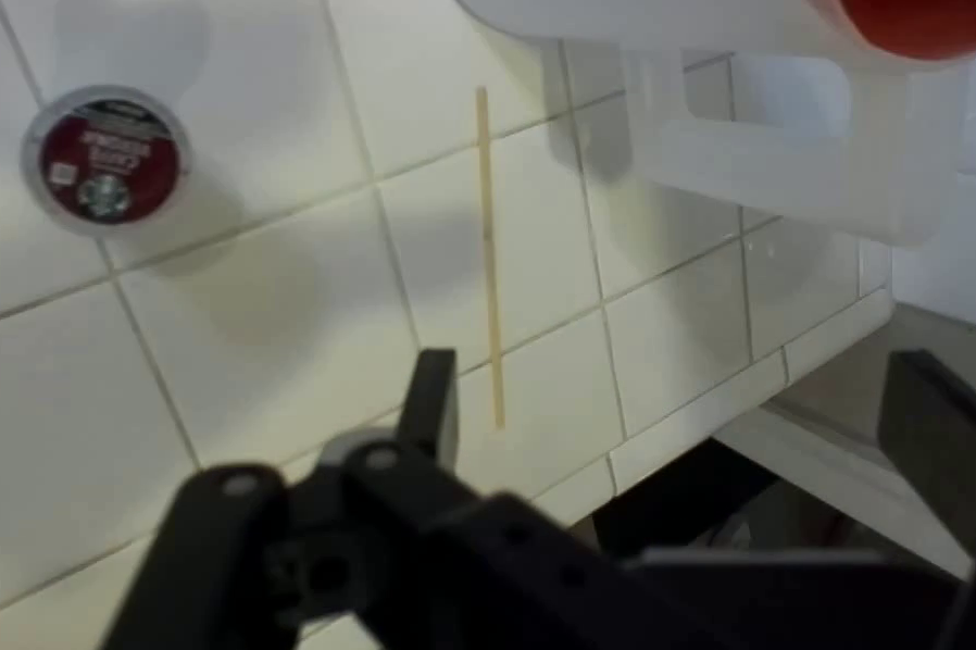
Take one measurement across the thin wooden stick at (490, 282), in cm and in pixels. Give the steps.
Physical size ≈ 18.0 cm
Edges: (481, 87), (498, 430)
Size in pixels = √((498 - 481)² + (430 - 87)²) = 343 px
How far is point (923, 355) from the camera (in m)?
0.151
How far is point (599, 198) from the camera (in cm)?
42.7
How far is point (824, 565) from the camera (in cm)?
9.5
